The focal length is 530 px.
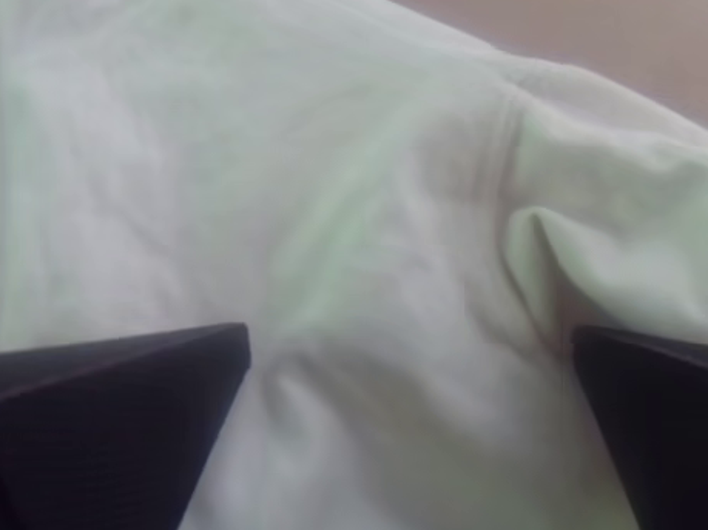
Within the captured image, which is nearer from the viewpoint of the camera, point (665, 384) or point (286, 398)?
point (665, 384)

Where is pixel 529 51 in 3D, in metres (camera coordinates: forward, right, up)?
(0.153, 0.056, 0.068)

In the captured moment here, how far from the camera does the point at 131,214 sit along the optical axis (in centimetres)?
11.5

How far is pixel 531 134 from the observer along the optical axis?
9.9 centimetres

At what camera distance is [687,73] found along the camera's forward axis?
14.2cm

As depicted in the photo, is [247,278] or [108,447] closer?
[108,447]

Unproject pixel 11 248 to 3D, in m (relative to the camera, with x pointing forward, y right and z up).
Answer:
(0.119, -0.091, 0.001)

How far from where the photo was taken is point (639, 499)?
0.248ft

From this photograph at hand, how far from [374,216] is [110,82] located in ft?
0.27

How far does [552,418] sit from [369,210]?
55 millimetres

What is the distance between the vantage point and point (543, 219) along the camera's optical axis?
9.7 centimetres

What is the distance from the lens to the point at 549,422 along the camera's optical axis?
96 millimetres

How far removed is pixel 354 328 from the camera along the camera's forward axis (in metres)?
0.10

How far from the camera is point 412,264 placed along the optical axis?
101 millimetres

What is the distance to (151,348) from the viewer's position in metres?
0.08

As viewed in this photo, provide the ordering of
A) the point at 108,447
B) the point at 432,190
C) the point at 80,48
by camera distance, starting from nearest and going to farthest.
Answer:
the point at 108,447, the point at 432,190, the point at 80,48

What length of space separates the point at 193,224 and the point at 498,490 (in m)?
0.09

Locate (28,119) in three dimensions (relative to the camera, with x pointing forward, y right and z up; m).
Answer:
(0.127, -0.094, 0.038)

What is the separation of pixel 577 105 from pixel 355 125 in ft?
0.15

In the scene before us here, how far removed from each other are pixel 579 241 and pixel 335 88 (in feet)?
0.20

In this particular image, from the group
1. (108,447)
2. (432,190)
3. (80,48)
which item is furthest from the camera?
(80,48)

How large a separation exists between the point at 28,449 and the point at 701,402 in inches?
3.32

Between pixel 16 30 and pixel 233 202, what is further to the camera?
pixel 16 30
